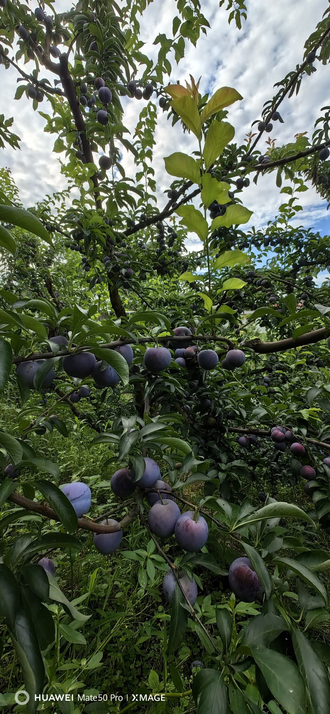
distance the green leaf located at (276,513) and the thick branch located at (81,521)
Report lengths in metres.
approximately 0.226 meters
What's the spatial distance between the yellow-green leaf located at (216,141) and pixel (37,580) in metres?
approximately 0.510 meters
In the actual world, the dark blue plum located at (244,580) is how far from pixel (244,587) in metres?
approximately 0.008 meters
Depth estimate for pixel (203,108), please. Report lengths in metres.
approximately 0.361 meters
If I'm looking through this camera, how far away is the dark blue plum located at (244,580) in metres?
approximately 0.410 meters
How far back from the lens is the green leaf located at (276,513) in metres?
approximately 0.358 meters
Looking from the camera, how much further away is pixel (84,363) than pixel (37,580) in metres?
approximately 0.109 meters
